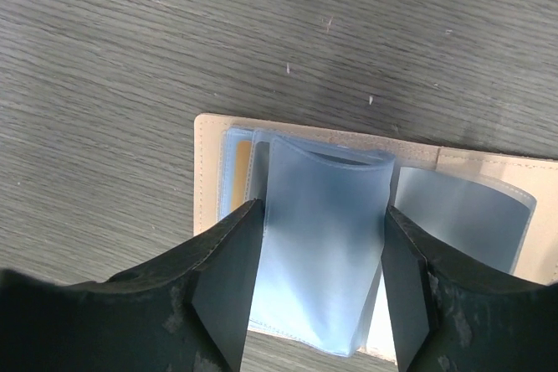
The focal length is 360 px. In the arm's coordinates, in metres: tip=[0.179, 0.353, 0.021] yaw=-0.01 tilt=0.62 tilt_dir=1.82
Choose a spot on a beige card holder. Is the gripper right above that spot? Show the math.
Beige card holder: at (555, 181)
Where the gripper would land: (317, 213)
Offset right in the image ≈ 0.092 m
Offset up in the image ≈ 0.016 m
Image right, in the arm's axes = (cos(yaw), sin(yaw)) = (cos(-0.01), sin(-0.01)) = (1.000, -0.010)
Image up, in the arm's axes = (-sin(yaw), cos(yaw)) = (0.010, 1.000)
Move = offset right × image right + offset up × image up = 0.092 × (1.000, -0.010) + 0.016 × (0.010, 1.000) = (0.092, 0.015) m
Target = tip + move = (0.179, 0.353) + (0.092, 0.015) = (0.271, 0.368) m
Length of the move = √(0.092² + 0.015²) = 0.093 m
Lined up (within 0.02 m)? 0.093 ≥ 0.02, so no
